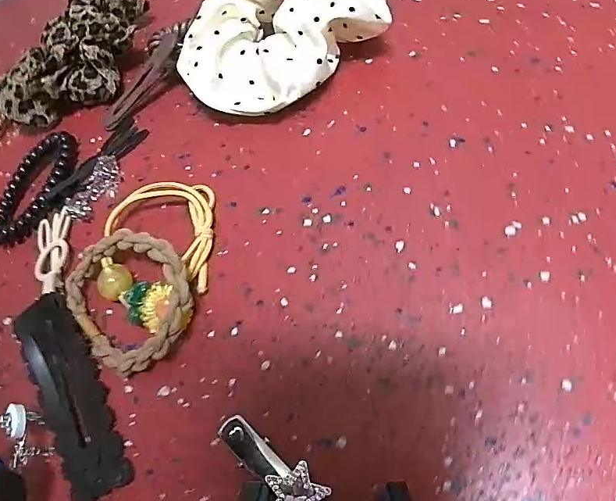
**how far away is the spot at pixel (330, 387) from the camera in this shot
Options: 75 millimetres | 139 millimetres**
139 millimetres

**What distance separates the spot at pixel (357, 25) from the spot at pixel (500, 237)?
Options: 101 millimetres | 384 millimetres | 197 millimetres | 52 millimetres**
101 millimetres

**I want to know how far the spot at pixel (372, 324) is from the spot at pixel (330, 387).
Options: 11 millimetres | 105 millimetres | 49 millimetres | 23 millimetres**
23 millimetres

